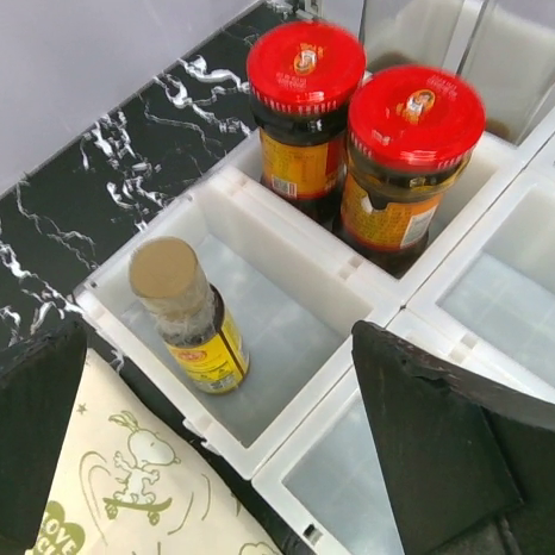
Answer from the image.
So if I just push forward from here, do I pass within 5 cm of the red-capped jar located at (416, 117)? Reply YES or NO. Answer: NO
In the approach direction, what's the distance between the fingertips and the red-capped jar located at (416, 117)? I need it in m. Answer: approx. 0.124 m
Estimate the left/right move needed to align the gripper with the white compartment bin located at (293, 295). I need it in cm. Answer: right: 5.0 cm
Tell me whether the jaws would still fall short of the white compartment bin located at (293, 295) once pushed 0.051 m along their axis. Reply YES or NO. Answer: YES
